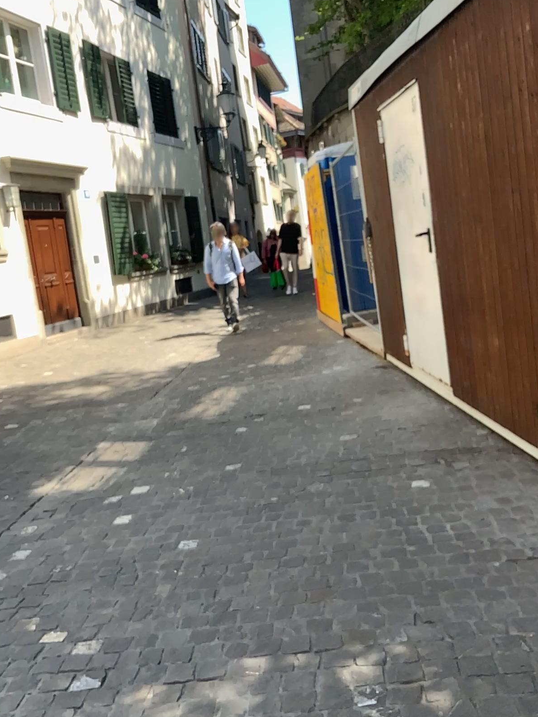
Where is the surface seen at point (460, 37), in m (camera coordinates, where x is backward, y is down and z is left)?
(-3.75, -1.64, -0.98)

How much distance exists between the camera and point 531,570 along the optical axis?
269cm

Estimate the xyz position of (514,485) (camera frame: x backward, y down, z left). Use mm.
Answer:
(-3512, 616, -1184)

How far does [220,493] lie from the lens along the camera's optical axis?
407 centimetres

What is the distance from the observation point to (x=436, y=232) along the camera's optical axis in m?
4.54

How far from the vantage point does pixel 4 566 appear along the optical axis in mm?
3491

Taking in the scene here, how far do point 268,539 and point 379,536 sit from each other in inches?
20.3

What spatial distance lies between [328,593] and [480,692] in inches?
31.0

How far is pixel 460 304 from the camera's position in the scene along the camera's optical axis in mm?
4351

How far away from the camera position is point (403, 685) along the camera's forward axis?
2.15 m

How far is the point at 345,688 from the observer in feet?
7.15

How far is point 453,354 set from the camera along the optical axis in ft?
15.4

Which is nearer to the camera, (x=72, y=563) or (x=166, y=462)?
(x=72, y=563)

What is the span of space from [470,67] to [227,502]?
255 cm

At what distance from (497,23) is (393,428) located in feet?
8.06

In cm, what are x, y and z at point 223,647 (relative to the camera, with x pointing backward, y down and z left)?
(-250, 100, 15)

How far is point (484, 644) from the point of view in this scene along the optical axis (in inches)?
89.9

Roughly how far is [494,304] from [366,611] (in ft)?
6.24

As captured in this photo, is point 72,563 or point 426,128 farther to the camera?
point 426,128

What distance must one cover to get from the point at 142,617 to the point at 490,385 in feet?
7.65
